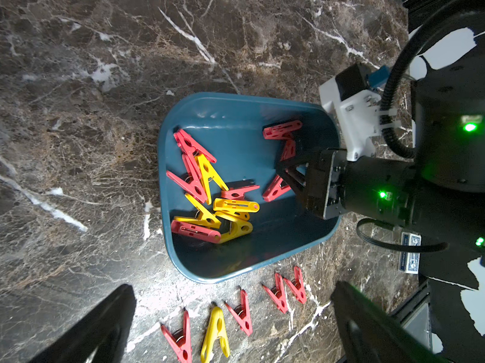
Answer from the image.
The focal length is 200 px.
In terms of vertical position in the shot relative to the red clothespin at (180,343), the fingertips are further up.
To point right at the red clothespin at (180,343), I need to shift 6 centimeters to the left and 17 centimeters down.
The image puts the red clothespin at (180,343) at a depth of 23 centimeters.
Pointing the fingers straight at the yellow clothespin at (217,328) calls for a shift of 2 centimeters to the left and 18 centimeters down.
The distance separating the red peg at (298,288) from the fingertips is 28 centimeters.
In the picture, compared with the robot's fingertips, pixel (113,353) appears lower.
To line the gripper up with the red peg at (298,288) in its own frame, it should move 11 centimeters to the right and 21 centimeters down.
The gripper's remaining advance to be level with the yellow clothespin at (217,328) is 8 centimeters.
